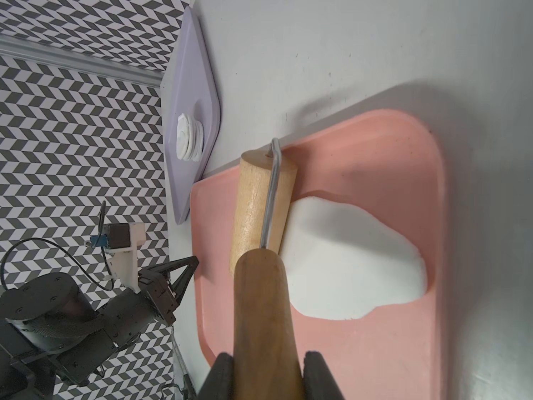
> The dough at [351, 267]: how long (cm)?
9.9 cm
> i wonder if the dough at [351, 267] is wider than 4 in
No
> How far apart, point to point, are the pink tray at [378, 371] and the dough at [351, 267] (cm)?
5.7 cm
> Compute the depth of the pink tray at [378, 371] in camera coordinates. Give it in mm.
139 mm
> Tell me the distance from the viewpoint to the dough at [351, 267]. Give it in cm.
14.3 cm
